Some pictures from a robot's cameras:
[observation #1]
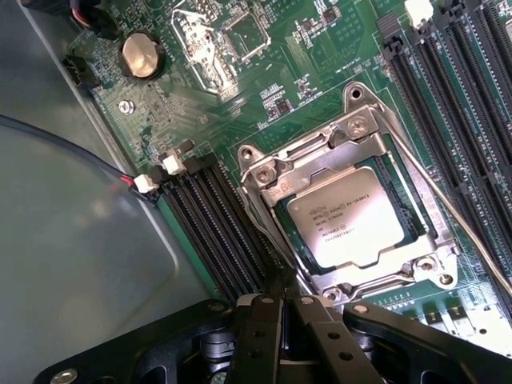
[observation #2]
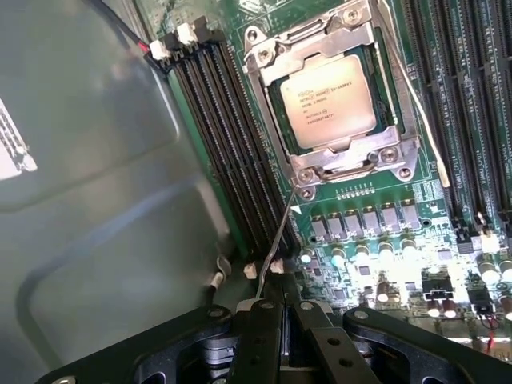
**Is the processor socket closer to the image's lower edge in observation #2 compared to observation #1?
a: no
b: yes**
a

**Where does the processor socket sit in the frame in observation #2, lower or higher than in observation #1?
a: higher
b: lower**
a

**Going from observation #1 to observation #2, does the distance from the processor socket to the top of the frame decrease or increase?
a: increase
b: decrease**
b

